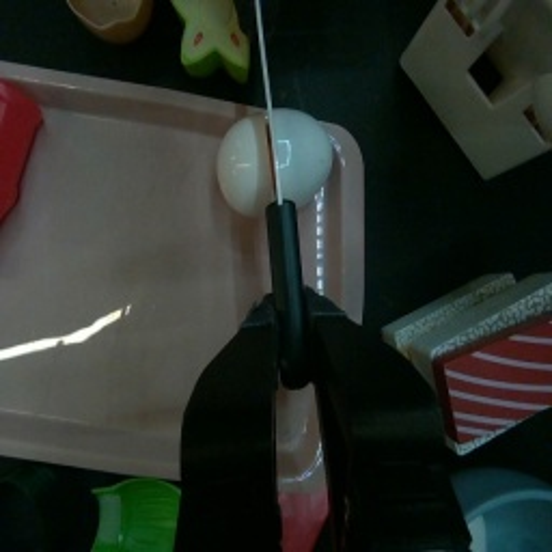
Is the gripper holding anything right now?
Yes, it is holding a knife with a black handle.

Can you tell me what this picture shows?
A black gripper holds a knife over a white egg-shaped object on a pale pink tray, with various colourful toy-like items around it on a dark surface.

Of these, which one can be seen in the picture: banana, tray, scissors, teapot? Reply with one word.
Tray

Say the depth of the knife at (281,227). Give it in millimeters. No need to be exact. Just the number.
125

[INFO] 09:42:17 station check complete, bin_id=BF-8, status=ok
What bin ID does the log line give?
BF-8

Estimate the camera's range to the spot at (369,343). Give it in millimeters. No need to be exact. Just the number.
96

